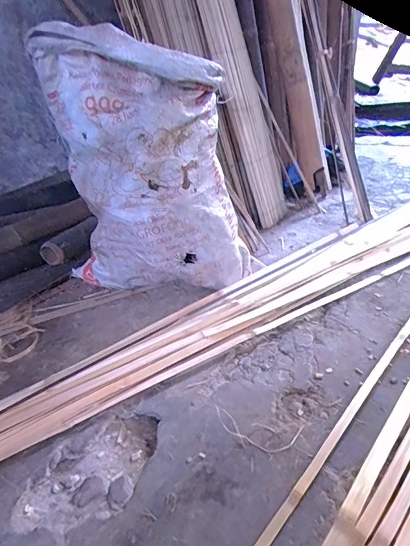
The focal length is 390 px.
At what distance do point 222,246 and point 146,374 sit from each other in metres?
0.378

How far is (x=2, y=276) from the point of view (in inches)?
49.08

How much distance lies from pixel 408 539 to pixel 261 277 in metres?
0.664

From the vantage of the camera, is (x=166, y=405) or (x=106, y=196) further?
(x=106, y=196)

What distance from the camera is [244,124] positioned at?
129.7 cm

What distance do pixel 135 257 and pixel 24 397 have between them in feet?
1.331

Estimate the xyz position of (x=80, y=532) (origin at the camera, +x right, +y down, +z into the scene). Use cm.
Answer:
(-19.1, 39.8, 60.5)

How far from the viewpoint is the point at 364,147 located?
6.570 feet

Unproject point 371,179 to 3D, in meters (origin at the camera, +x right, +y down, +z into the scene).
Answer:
(0.693, -0.388, 1.640)

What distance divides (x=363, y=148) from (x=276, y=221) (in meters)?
0.921

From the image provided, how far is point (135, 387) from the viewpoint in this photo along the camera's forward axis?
822 mm

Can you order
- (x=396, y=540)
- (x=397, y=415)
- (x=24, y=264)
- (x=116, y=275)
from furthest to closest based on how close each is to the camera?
(x=24, y=264) > (x=116, y=275) > (x=397, y=415) > (x=396, y=540)

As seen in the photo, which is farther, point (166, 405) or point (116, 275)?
point (116, 275)

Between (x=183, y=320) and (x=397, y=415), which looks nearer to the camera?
(x=397, y=415)

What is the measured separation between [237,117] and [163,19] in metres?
0.363

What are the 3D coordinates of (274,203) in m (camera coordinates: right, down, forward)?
(0.247, -0.247, 1.406)

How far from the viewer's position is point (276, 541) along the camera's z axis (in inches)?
22.17

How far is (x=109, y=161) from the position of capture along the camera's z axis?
2.876 feet

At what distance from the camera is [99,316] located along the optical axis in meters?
1.060

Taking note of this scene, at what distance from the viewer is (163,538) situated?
0.581m

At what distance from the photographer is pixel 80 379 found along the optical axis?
2.749 feet

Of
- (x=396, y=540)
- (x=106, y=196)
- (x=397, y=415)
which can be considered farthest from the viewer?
(x=106, y=196)

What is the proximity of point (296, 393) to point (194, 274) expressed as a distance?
403 mm
